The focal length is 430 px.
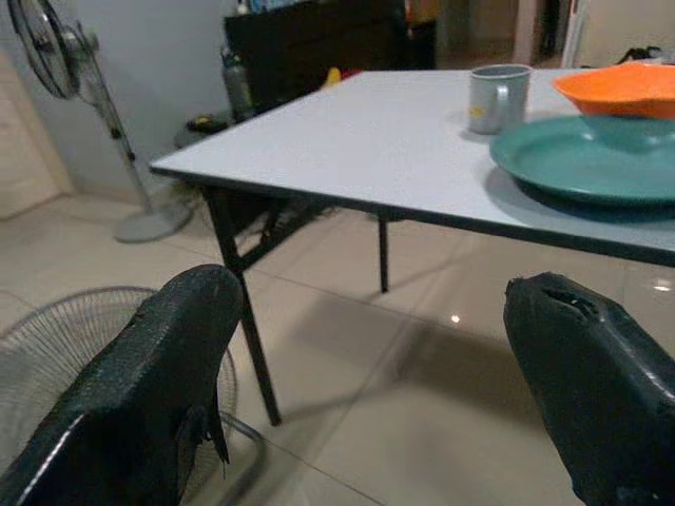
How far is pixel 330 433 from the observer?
98.2 centimetres

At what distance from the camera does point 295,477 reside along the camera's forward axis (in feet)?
2.995

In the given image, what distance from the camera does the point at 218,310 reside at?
3.43 inches

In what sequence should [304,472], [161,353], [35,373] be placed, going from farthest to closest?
[304,472], [35,373], [161,353]

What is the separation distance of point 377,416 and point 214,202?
624mm

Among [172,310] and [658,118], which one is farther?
[658,118]

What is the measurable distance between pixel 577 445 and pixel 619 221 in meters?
0.357

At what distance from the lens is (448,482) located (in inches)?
34.06

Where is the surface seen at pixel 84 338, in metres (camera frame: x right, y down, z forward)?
(-0.430, 0.142, 0.712)

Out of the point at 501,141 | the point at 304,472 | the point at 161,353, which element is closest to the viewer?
the point at 161,353

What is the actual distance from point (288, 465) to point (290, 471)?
0.015 meters

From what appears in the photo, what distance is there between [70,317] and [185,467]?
2.491 ft

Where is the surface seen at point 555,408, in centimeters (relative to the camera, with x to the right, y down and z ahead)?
(4.0, 2.9, 8.1)

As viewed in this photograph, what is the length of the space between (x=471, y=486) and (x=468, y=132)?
68.4 cm

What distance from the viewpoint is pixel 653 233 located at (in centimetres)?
34.9

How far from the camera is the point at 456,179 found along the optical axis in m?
0.482

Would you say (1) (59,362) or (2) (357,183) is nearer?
(2) (357,183)

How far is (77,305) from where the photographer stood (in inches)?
28.13

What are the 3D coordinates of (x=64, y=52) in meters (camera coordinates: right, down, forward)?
(-0.949, -0.686, 1.454)

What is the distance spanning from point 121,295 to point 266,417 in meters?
0.479

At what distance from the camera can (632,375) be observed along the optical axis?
0.063 m

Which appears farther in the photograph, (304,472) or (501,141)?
(304,472)

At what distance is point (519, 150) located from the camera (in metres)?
0.475
